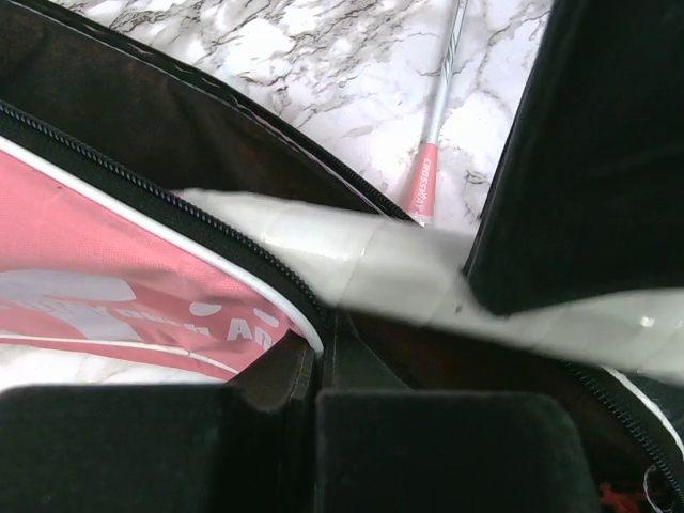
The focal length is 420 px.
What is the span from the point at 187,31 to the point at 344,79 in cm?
10.1

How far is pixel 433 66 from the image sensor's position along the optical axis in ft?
0.866

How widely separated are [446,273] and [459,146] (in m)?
0.187

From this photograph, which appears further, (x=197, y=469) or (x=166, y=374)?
(x=166, y=374)

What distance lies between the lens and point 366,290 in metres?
0.106

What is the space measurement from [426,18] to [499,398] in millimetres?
287

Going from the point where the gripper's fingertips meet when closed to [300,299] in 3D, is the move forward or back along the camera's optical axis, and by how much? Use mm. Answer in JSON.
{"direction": "back", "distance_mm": 44}

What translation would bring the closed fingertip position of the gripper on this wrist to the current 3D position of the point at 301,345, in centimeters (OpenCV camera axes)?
(-0.4, 0.2, -4.6)

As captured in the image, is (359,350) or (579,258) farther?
(359,350)

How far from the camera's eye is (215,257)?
0.332 feet

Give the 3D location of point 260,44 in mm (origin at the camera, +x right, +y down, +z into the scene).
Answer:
(-53, -135, 258)

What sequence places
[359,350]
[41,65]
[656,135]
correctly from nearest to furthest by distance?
1. [656,135]
2. [359,350]
3. [41,65]

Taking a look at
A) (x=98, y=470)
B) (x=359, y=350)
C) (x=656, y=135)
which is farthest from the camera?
(x=359, y=350)

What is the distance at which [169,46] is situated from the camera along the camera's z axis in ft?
0.835

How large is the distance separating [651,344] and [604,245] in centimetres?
4.7

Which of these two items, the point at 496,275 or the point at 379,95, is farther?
the point at 379,95

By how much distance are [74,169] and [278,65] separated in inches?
7.45

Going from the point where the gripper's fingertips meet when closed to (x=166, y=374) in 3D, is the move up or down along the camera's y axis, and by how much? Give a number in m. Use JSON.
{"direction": "down", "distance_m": 0.049}

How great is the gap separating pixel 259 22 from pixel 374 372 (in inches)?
9.85

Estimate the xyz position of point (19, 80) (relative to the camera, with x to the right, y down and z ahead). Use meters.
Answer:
(-0.185, -0.103, 0.236)

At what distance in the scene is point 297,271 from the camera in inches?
4.23

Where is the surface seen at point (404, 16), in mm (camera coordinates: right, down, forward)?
(38, -156, 263)

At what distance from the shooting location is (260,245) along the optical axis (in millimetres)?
106

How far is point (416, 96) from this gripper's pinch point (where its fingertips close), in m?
0.175

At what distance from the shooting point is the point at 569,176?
0.202 feet

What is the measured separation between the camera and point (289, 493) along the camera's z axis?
0.221ft

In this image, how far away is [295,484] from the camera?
0.217 feet
